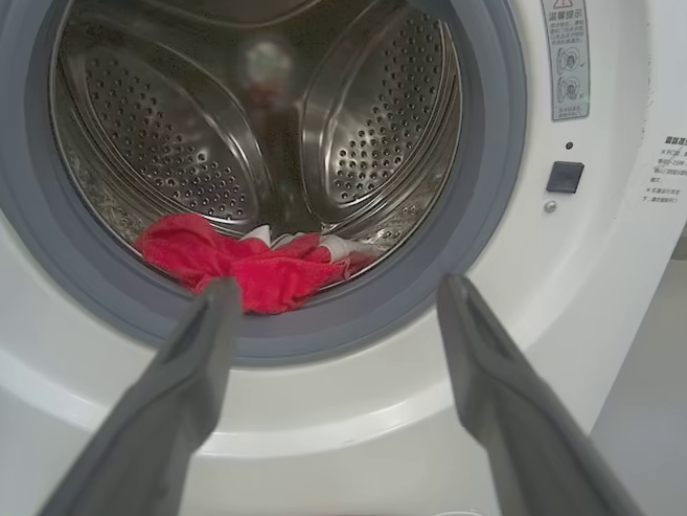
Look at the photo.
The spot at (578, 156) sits 34.1 centimetres from the camera.
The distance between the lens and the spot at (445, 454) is 44.4 centimetres.
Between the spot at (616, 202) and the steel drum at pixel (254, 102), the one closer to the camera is the spot at (616, 202).
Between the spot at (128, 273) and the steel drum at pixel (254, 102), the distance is 34.1 centimetres.
